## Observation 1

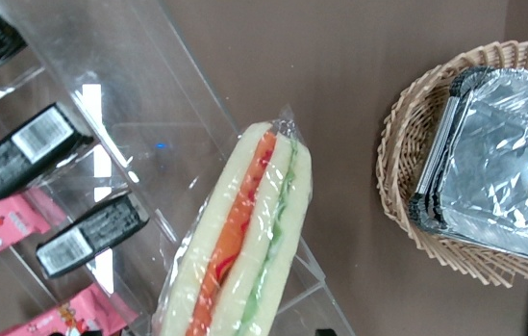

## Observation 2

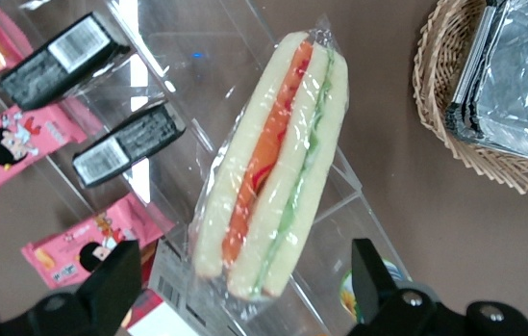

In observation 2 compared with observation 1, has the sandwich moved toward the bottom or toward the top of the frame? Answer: Toward the top
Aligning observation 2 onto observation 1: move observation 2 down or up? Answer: Down
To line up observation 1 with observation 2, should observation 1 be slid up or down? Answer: Up
